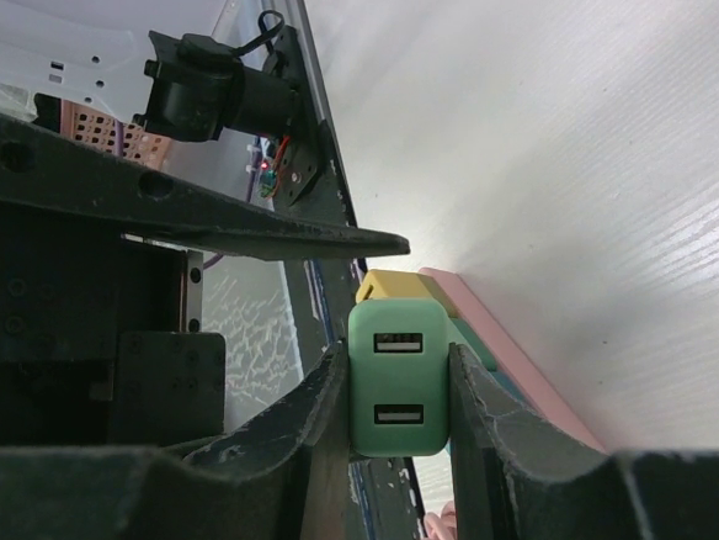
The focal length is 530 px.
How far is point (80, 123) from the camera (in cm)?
80.8
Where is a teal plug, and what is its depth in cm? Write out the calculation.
Location: (399, 324)
Endpoints: (398, 298), (398, 455)
Size in pixels = 455 - 298 = 157 px
Actual size: about 3.9 cm
Depth = focal length * actual size / size in pixels = 530 * 3.9 / 157 = 13.2 cm
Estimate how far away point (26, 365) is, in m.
0.157
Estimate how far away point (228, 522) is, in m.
0.049
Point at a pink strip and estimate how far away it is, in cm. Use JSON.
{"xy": [515, 365], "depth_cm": 29.0}
